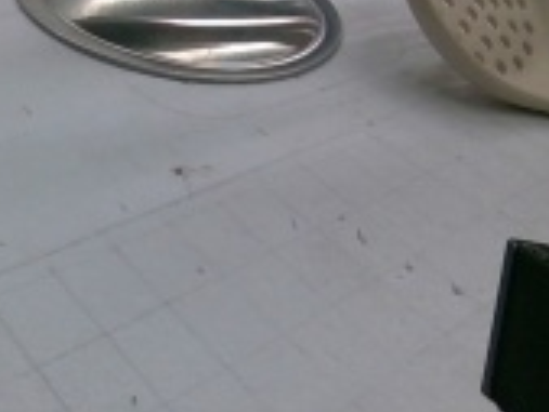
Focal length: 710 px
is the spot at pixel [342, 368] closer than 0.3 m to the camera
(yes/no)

yes

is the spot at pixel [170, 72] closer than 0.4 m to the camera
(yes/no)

yes

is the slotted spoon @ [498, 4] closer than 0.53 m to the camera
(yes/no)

yes

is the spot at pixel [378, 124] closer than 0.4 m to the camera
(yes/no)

yes

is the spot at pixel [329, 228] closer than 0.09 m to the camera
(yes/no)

no

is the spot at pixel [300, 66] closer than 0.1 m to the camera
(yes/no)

no

